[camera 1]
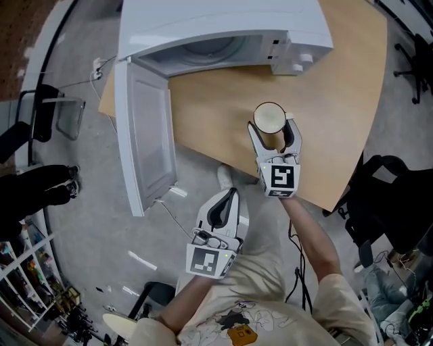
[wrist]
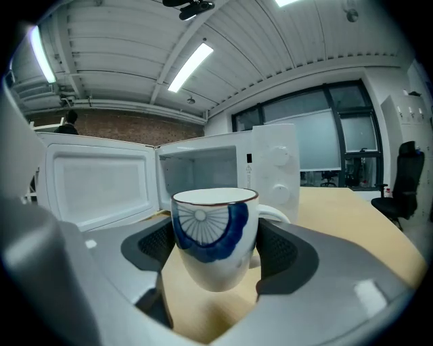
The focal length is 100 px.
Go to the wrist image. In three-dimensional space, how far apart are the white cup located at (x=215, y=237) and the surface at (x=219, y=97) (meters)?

3.2 m.

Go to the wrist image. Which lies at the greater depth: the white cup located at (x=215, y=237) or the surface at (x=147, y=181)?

The surface at (x=147, y=181).

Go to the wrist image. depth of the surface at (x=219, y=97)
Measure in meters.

2.5 m.

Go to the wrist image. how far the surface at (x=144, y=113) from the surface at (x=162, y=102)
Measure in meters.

0.6 m.

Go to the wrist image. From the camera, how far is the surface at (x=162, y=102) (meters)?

2.4 m.

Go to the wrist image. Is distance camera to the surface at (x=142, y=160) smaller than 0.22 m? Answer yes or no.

No.

